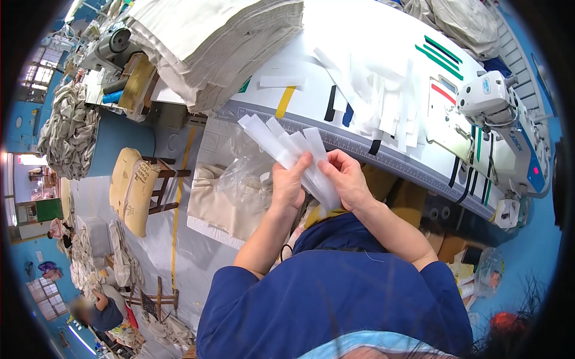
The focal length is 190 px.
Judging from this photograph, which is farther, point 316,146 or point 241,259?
point 241,259

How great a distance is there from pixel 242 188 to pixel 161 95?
38.5 centimetres

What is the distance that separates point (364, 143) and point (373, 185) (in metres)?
0.20

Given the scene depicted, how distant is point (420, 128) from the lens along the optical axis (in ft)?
0.98

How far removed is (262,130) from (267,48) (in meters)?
0.18

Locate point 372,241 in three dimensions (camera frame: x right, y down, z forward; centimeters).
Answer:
(18.8, 12.7, 35.6)

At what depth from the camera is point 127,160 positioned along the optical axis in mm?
663

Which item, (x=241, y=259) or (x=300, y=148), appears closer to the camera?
(x=300, y=148)

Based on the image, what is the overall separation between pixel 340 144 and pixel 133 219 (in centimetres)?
99.8

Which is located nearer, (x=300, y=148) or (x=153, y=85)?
(x=300, y=148)

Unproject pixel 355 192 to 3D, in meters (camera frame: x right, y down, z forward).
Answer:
(0.117, 0.016, 0.296)

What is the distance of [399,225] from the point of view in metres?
0.30

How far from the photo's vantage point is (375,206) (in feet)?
0.96

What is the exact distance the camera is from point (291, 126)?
368 mm

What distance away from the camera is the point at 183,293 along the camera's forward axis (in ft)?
3.89

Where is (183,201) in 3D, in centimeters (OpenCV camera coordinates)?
(-72.9, 12.8, 116.1)

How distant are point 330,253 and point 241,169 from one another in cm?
31.2

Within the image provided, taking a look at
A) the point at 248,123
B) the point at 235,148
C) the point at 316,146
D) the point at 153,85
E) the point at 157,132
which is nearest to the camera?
the point at 248,123

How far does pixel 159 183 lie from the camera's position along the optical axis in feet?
3.60

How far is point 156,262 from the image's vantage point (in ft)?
3.97

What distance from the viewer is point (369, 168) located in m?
0.49

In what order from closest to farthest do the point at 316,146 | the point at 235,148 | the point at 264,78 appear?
the point at 316,146, the point at 264,78, the point at 235,148

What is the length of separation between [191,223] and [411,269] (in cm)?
87.1
